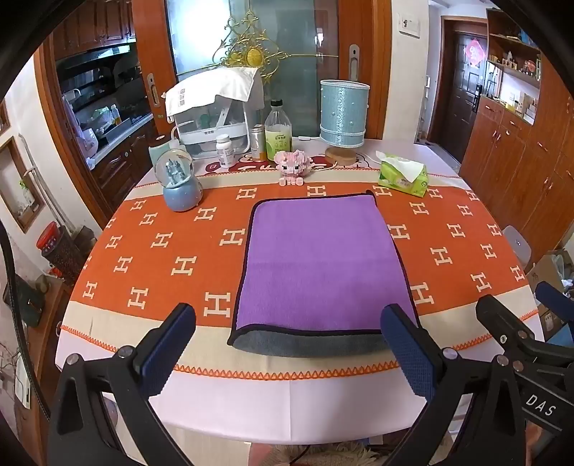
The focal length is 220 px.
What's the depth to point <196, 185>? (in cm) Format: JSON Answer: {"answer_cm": 49.5}
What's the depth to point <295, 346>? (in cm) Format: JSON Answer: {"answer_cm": 27.7}
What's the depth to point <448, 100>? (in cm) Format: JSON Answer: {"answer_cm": 200.7}
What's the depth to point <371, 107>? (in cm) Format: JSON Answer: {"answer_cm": 67.3}
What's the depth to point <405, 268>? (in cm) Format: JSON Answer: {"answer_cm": 36.6}
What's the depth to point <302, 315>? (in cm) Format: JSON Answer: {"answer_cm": 32.1}
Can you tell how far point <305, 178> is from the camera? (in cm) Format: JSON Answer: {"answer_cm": 57.0}
